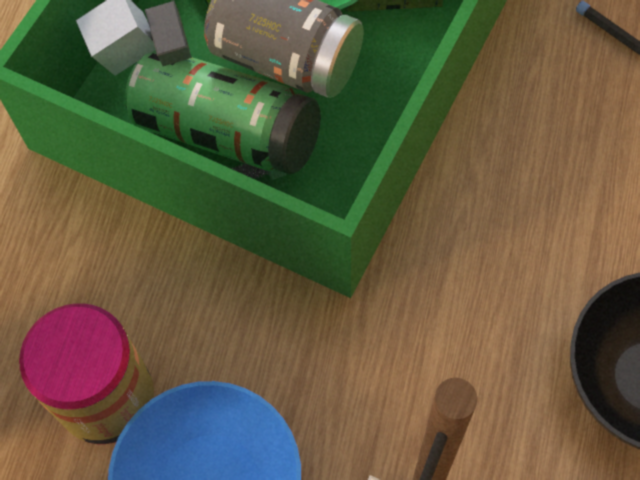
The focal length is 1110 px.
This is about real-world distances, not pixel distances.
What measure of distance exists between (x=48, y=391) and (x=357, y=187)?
305 mm

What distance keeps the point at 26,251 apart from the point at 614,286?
458 millimetres

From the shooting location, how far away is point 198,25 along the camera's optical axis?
3.161 ft

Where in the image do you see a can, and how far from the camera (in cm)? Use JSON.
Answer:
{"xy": [85, 371], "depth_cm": 73.1}

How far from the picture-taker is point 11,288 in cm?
87.4

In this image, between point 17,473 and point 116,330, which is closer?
point 116,330

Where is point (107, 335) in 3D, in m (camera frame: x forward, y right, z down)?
(0.740, -0.142, 0.064)

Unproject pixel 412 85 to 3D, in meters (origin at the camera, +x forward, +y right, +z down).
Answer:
(0.934, 0.078, -0.131)

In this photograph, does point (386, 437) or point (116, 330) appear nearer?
point (116, 330)

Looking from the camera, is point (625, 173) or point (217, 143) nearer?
point (217, 143)

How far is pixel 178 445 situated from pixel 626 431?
327 mm

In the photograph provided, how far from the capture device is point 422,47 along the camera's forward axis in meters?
0.95

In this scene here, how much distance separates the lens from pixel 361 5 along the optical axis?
95.7cm

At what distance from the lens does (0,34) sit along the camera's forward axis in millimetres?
969

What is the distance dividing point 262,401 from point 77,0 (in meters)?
0.35

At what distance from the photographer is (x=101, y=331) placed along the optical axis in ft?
2.43

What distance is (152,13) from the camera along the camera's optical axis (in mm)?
848

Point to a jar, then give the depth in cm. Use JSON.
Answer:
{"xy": [287, 41], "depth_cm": 79.1}

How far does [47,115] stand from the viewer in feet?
2.72
